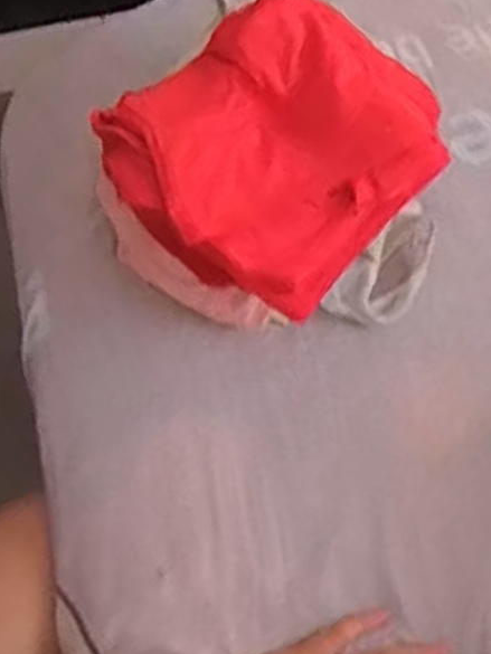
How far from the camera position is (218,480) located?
1.837 feet

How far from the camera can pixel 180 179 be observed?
51.2cm

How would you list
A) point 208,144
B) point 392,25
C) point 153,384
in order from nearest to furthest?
point 208,144
point 153,384
point 392,25

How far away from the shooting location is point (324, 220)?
1.787 ft

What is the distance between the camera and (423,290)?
617 millimetres

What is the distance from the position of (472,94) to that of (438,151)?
141 mm

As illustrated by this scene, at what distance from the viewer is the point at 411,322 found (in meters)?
0.612

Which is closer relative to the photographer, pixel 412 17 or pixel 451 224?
pixel 451 224

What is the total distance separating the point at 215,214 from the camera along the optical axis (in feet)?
1.710

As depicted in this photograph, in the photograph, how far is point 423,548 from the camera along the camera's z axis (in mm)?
568

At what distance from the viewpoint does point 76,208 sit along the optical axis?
0.615 m

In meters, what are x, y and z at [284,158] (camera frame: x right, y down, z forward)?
(0.022, -0.099, 0.537)

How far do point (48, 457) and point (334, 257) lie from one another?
22.9 cm

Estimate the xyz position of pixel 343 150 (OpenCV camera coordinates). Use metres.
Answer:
(0.056, -0.103, 0.538)

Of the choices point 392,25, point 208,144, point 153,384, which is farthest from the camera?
point 392,25

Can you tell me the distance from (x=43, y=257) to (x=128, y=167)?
0.437ft

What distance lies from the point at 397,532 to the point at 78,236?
293mm

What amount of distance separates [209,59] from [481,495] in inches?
12.89

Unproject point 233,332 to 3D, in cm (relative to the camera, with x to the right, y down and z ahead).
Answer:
(-0.9, 0.4, 58.7)

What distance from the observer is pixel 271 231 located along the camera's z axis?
53.6 cm

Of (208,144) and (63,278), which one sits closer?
(208,144)

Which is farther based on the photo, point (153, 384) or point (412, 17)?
point (412, 17)

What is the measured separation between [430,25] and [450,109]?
0.232 feet
